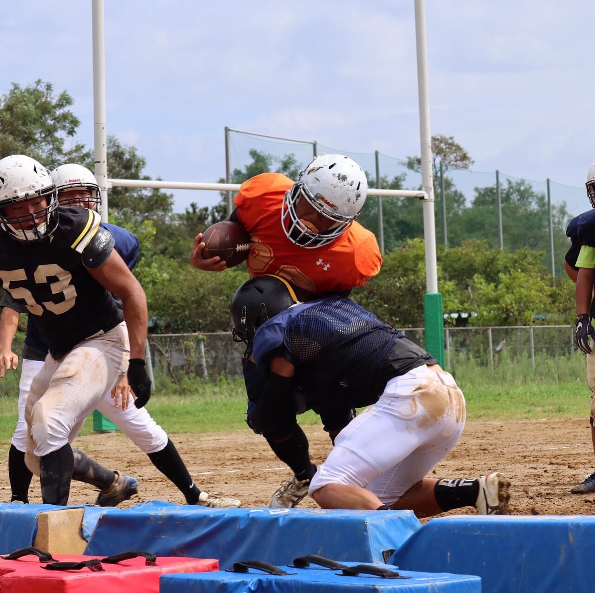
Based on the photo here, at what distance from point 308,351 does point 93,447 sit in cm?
669

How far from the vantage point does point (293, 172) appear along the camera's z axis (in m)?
24.8

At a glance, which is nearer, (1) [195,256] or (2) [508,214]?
(1) [195,256]

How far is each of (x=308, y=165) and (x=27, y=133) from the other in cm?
2290

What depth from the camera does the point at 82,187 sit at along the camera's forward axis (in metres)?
6.06

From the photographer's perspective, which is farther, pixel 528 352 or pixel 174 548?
pixel 528 352

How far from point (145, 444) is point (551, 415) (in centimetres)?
784

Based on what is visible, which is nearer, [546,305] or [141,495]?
[141,495]

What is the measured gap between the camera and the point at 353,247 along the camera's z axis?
4977mm

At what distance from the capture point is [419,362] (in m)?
4.13

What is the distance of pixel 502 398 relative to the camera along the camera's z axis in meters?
14.6

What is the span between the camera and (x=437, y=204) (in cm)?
3584

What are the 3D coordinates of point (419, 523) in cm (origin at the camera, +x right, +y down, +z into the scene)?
(46, 85, 347)

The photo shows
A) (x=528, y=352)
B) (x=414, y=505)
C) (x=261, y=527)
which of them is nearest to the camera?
(x=261, y=527)

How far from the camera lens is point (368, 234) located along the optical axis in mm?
5172

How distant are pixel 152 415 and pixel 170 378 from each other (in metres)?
4.37

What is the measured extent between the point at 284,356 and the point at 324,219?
0.99 m

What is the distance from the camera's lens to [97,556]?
146 inches

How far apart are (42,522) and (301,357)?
1.28m

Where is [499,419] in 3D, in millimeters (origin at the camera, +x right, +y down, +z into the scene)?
(2626, 1599, 11992)

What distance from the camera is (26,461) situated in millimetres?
5082

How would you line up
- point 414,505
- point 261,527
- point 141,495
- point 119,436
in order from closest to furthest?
1. point 261,527
2. point 414,505
3. point 141,495
4. point 119,436

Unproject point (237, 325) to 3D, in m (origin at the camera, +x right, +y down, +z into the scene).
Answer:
(-0.31, 0.15, 4.82)
